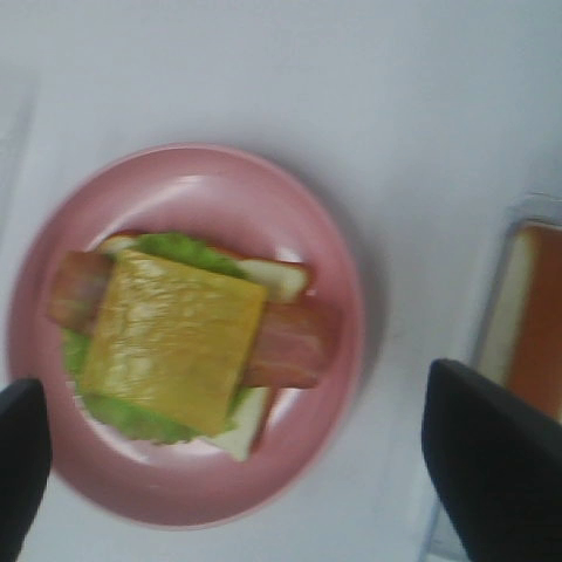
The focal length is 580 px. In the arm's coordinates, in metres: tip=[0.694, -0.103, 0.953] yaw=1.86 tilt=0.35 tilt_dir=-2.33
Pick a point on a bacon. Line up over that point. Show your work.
Bacon: at (80, 280)
Where the gripper would land: (280, 298)
Gap right in the picture ≈ -0.113 m
Gap up in the picture ≈ 0.006 m
Picture right, in the arm's axes = (cos(yaw), sin(yaw)) = (cos(1.86), sin(1.86)) = (-0.285, 0.958)
Picture up, in the arm's axes = (-sin(yaw), cos(yaw)) = (-0.958, -0.285)
Move = gap right · picture right + gap up · picture up = -0.113 · (-0.285, 0.958) + 0.006 · (-0.958, -0.285) = (0.026, -0.110) m
Target = tip + move = (0.694, -0.103) + (0.026, -0.110) = (0.720, -0.213) m
Length of the move = √(0.026² + (-0.110)²) = 0.113 m
Lined up to begin with (within 0.02 m)? 0.113 ≥ 0.02, so no
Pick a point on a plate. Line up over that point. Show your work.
Plate: at (223, 196)
Where the gripper would land: (280, 298)
Gap right in the picture ≈ -0.037 m
Gap up in the picture ≈ 0.056 m
Picture right, in the arm's axes = (cos(yaw), sin(yaw)) = (cos(1.86), sin(1.86)) = (-0.285, 0.958)
Picture up, in the arm's axes = (-sin(yaw), cos(yaw)) = (-0.958, -0.285)
Move = gap right · picture right + gap up · picture up = -0.037 · (-0.285, 0.958) + 0.056 · (-0.958, -0.285) = (-0.043, -0.051) m
Target = tip + move = (0.694, -0.103) + (-0.043, -0.051) = (0.651, -0.154) m
Length of the move = √((-0.043)² + (-0.051)²) = 0.067 m
Lined up to begin with (within 0.02 m)? 0.067 ≥ 0.02, so no
